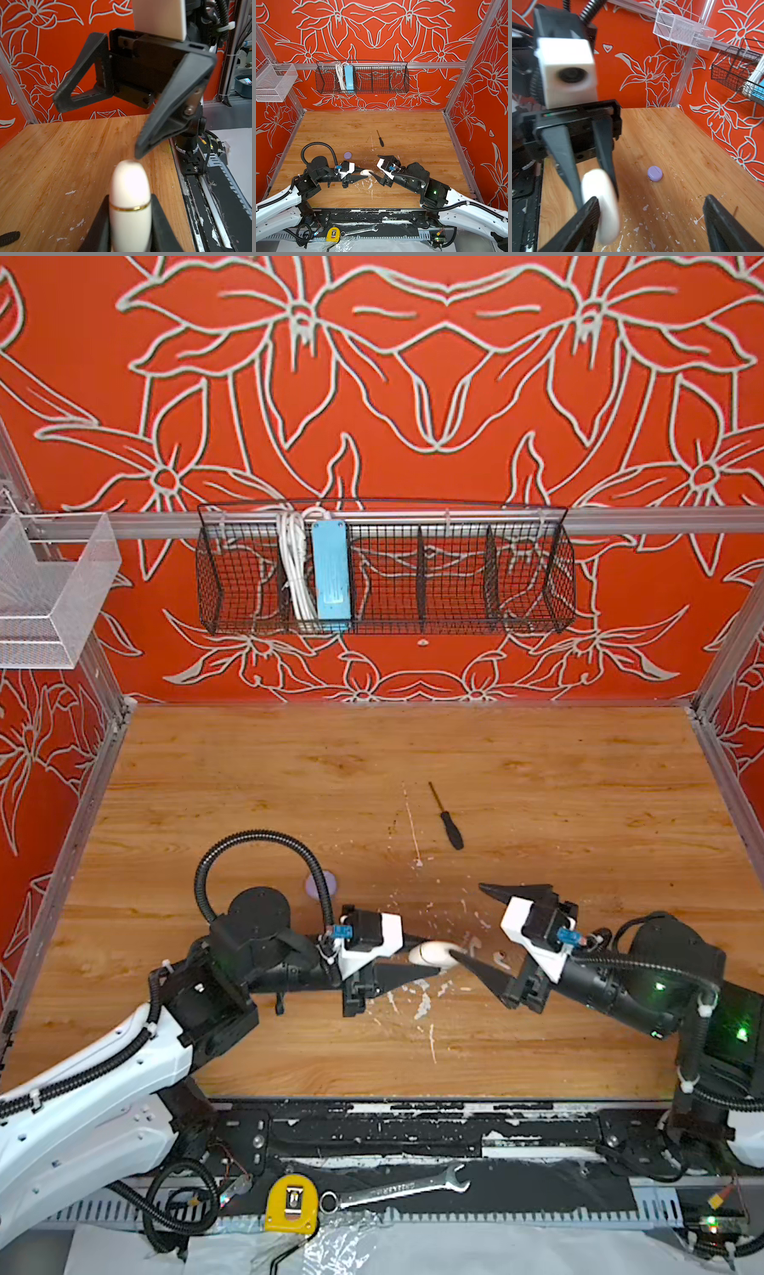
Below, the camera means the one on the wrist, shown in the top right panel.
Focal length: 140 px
[INFO] the closed lavender charging case at pixel <655, 173> side relative to gripper (left/right): Right.
[INFO] the closed lavender charging case at pixel <655, 173> ahead of fingertips along the approach axis: 26.9 cm.
